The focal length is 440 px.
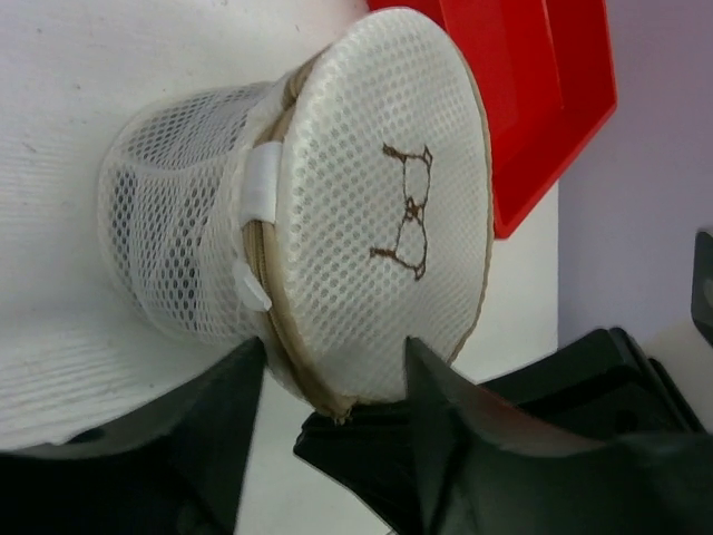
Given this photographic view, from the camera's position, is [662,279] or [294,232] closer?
[294,232]

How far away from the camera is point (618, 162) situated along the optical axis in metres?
0.685

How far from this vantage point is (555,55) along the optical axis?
0.666m

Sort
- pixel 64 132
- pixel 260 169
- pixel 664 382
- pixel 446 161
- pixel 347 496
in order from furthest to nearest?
1. pixel 347 496
2. pixel 64 132
3. pixel 446 161
4. pixel 664 382
5. pixel 260 169

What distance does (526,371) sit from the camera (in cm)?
16.3

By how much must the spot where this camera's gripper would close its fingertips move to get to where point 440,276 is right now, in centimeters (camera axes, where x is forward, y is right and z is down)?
(3.9, 4.1, -2.2)

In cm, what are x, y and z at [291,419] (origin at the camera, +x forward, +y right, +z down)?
(33.2, -5.6, 11.4)

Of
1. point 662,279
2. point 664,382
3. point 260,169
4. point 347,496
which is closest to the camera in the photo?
point 260,169

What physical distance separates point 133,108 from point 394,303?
19.3cm

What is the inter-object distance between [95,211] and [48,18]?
0.096 meters

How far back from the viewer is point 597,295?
719 mm

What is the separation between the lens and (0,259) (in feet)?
0.669

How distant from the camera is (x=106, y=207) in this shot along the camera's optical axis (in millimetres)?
226

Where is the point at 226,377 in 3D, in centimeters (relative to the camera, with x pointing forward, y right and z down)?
(10.5, -3.3, 2.6)

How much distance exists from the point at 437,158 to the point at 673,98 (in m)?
0.657

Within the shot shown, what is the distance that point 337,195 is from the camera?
0.451 ft

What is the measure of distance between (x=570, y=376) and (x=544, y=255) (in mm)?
568

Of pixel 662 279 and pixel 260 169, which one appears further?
pixel 662 279

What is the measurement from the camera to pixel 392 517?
16.5 centimetres

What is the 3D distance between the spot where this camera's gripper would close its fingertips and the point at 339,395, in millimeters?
23

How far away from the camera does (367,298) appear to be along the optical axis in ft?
0.506

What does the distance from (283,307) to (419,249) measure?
0.216 feet

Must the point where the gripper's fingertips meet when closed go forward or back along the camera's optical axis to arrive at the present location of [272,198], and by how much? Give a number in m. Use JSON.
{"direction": "back", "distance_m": 0.023}

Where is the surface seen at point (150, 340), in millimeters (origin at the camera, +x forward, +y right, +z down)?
(255, -126, 41)

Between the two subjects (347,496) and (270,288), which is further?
(347,496)

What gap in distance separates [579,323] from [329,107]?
2.408 feet

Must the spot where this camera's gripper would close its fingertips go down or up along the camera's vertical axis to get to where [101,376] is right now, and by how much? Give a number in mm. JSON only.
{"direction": "down", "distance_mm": 33}
